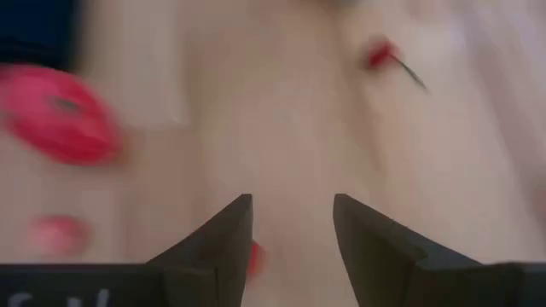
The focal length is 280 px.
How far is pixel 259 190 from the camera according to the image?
0.191 meters

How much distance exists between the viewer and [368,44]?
238mm

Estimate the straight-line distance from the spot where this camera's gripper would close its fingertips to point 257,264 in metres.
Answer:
0.087

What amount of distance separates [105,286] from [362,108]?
0.698 ft

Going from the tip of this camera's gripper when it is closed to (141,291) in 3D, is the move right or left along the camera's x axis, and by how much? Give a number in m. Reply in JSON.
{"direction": "left", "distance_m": 0.027}

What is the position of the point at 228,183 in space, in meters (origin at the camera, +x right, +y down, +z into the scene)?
(-0.029, 0.019, 0.190)

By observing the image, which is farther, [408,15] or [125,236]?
[408,15]

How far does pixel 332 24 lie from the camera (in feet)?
0.787

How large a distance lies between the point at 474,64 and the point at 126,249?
315 mm

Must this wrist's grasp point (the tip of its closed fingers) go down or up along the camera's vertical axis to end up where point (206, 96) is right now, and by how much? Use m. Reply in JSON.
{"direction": "up", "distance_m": 0.062}

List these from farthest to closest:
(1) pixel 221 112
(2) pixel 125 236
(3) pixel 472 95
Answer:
1. (3) pixel 472 95
2. (1) pixel 221 112
3. (2) pixel 125 236

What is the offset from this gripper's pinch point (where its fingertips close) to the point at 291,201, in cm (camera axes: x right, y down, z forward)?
(0.4, 1.3, 8.2)

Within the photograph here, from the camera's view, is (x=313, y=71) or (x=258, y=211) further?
(x=313, y=71)

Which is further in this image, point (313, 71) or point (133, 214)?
point (313, 71)

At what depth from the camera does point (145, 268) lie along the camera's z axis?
35 millimetres

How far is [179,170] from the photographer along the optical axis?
0.189m

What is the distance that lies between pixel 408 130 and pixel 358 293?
16.7cm

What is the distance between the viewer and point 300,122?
209 millimetres

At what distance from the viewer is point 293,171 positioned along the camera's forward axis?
0.197 meters

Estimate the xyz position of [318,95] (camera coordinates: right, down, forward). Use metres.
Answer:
(0.038, -0.047, 0.218)

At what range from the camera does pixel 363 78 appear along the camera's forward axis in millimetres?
227

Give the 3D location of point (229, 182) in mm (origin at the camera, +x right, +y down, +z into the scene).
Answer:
(-29, 19, 190)

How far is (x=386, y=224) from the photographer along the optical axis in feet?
0.256

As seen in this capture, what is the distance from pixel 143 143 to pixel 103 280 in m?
0.172

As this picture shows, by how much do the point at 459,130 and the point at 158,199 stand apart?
23.6 centimetres

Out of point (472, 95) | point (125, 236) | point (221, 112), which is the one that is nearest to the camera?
point (125, 236)

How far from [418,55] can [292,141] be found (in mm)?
142
